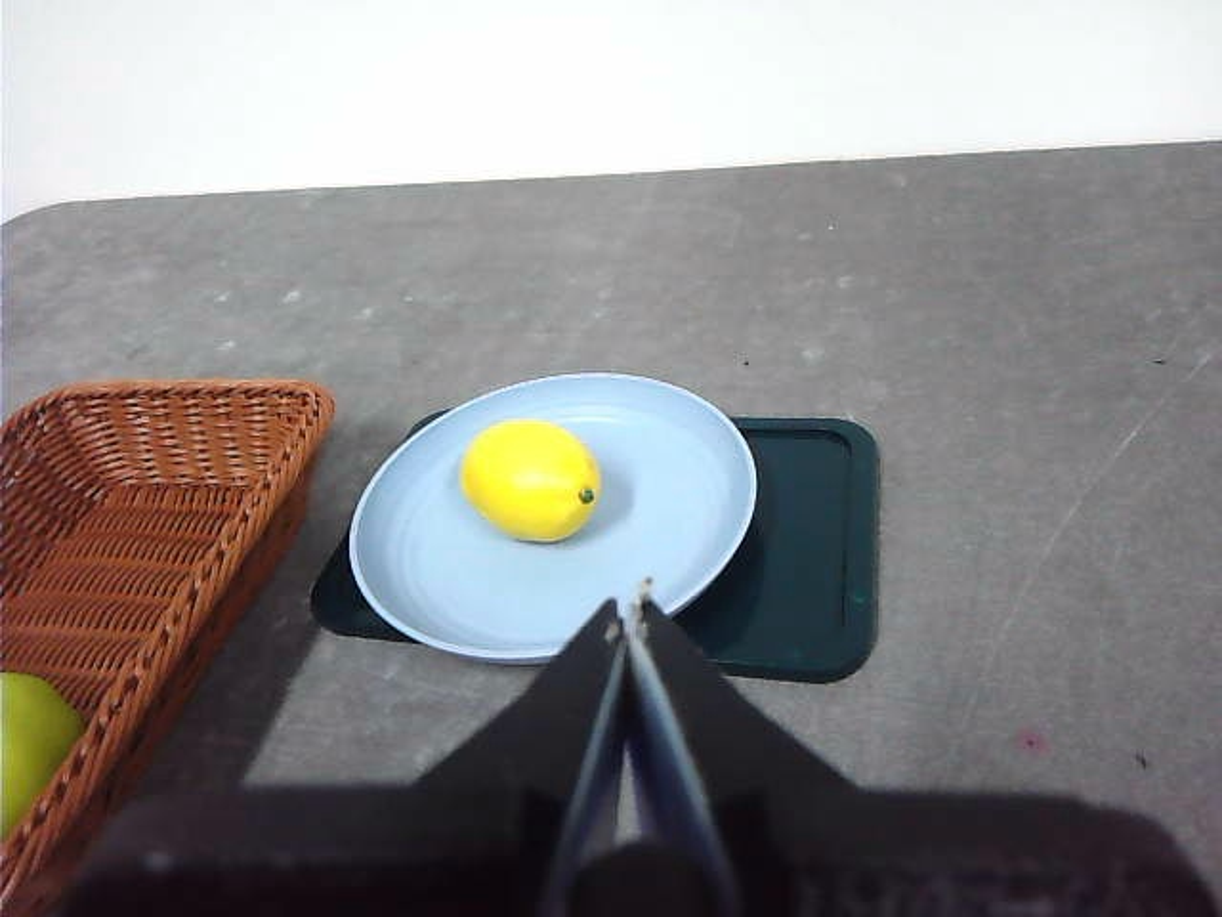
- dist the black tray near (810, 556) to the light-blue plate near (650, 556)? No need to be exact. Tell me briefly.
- approx 7 centimeters
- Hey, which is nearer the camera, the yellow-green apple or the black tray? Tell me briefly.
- The yellow-green apple is closer.
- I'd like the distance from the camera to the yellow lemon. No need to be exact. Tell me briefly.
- I'd estimate 39 centimeters.
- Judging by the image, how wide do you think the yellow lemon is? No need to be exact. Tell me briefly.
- Looks like 6 centimeters.
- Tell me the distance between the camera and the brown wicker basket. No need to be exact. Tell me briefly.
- Roughly 49 centimeters from the viewpoint.
